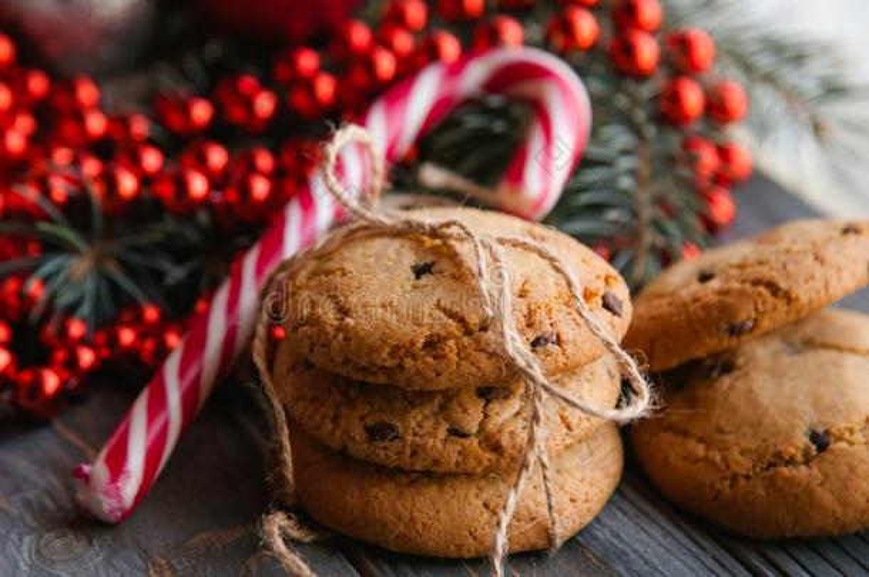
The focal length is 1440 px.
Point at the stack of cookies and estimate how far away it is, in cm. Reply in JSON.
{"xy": [443, 388], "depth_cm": 25.7}
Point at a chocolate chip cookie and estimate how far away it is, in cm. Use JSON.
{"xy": [443, 305], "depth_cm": 26.1}
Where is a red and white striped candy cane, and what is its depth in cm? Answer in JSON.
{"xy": [318, 215], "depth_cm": 31.4}
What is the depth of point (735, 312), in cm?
27.7
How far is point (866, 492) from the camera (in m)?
0.270
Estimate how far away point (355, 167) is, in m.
0.321
